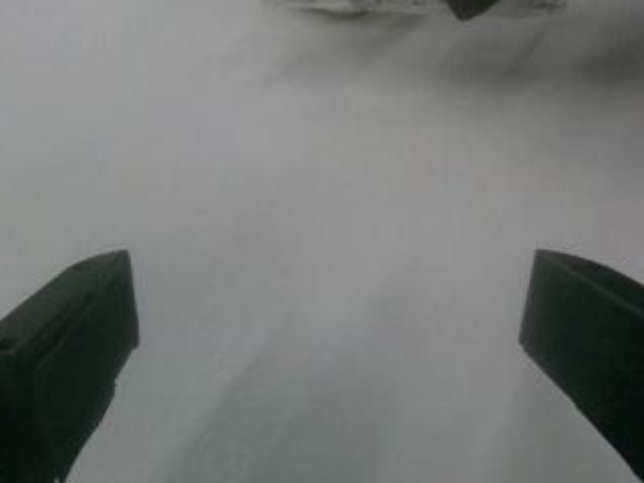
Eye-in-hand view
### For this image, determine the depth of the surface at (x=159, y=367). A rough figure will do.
6 inches

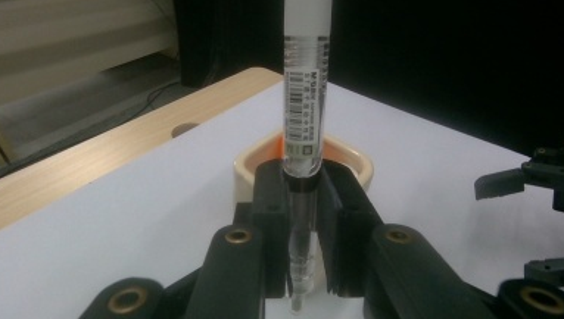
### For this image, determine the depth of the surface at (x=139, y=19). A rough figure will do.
61 inches

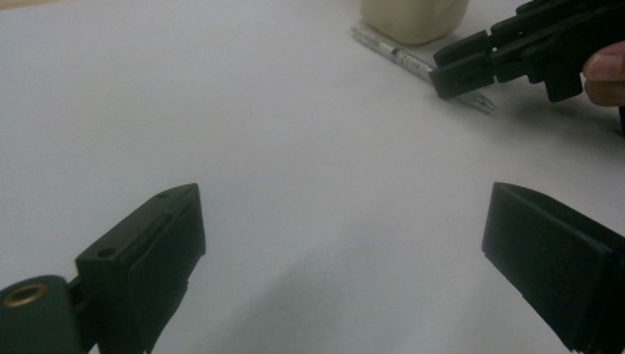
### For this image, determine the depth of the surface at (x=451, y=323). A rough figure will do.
5 inches

